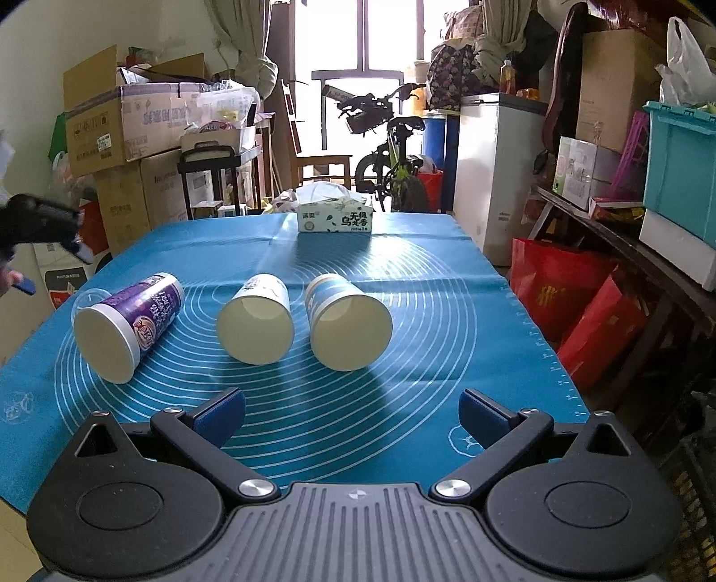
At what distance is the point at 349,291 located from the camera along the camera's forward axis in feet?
0.89

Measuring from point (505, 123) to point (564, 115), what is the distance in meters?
0.30

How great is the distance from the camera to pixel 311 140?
292.4 centimetres

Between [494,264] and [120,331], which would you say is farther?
[494,264]

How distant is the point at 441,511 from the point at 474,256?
0.50 m

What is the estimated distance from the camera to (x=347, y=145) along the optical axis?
2955 mm

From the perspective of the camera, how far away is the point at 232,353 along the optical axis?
0.28m

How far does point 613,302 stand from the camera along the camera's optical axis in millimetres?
658

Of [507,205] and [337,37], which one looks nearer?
[507,205]

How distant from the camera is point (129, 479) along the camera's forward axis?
0.05m

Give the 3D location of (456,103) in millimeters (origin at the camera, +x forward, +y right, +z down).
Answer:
(1680, 582, -1288)

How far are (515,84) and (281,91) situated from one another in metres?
1.37

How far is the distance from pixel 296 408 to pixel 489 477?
8.13 inches

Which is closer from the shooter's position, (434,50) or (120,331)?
(120,331)

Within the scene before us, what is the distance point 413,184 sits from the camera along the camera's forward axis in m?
0.86

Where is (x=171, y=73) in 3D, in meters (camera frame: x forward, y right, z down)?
(0.854, -0.713, -0.906)

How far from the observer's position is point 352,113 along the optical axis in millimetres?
1417

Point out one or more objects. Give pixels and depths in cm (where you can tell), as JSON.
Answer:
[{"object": "clear plastic cup", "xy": [87, 299]}, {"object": "blue mat", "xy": [403, 251], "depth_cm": 51.4}, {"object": "blue-and-white cup", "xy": [347, 320], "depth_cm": 26.6}, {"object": "purple cup", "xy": [130, 325], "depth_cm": 24.8}, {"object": "tissue box", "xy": [336, 211], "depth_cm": 56.1}]
